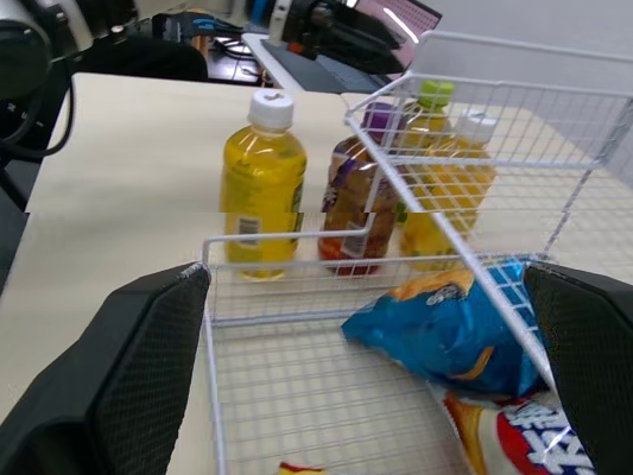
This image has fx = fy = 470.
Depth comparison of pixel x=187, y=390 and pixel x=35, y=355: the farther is pixel x=35, y=355.
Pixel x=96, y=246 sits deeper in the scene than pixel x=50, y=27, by 0.07 metres.
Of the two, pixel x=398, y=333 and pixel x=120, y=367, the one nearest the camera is pixel x=120, y=367.
